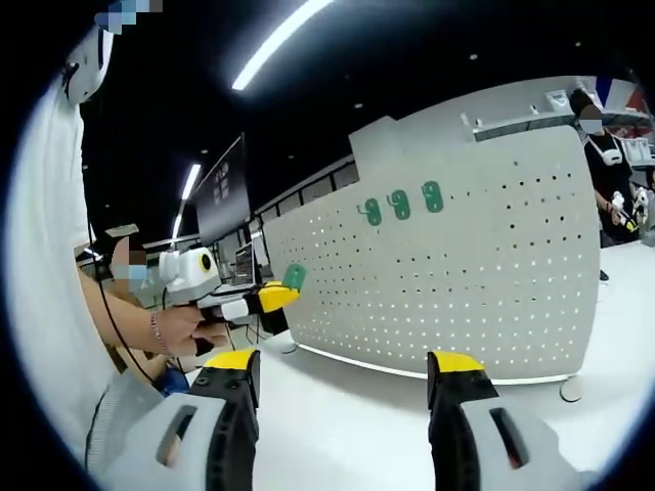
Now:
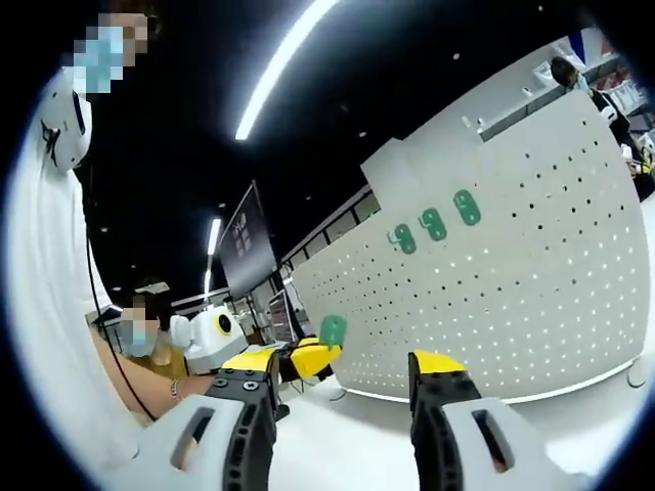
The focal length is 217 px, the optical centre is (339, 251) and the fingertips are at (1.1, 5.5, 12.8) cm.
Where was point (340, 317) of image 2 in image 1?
[302, 267]
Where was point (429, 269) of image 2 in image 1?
[389, 242]
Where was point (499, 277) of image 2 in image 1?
[451, 263]
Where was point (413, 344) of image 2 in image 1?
[365, 307]
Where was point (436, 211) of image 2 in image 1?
[404, 193]
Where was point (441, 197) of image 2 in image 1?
[412, 183]
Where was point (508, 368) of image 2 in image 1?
[446, 347]
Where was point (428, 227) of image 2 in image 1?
[395, 206]
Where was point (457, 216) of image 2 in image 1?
[423, 202]
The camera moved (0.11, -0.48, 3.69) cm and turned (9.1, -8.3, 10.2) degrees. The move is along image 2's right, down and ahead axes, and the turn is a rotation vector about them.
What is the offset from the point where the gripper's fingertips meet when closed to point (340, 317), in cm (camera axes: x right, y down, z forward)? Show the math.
In image 1: (302, 267)
Lens distortion: too large to triangulate
Estimated depth ≈ 20.6 cm
Right of the camera ≈ 0.1 cm
Down from the camera ≈ 6.5 cm
From the fingertips = (right, down, depth) - fingertips = (0.1, 6.5, 20.6) - (1.1, 5.5, 12.8) = (-1.0, 1.0, 7.8) cm
Between the fingers? no
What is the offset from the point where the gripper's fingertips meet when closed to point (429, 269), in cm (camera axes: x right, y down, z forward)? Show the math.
In image 1: (389, 242)
Lens distortion: small
Corrected for the turn = (389, 242) rotated by (-9.1, 8.3, -10.2) degrees = (424, 265)
Parallax in x = 424 - 429 = -5 px, too small to triangulate
Estimated depth ≈ 28.7 cm
Right of the camera ≈ 12.6 cm
Down from the camera ≈ 2.6 cm
From the fingertips = (right, down, depth) - fingertips = (12.6, 2.6, 28.7) - (1.1, 5.5, 12.8) = (11.5, -2.9, 15.9) cm
Between the fingers? no
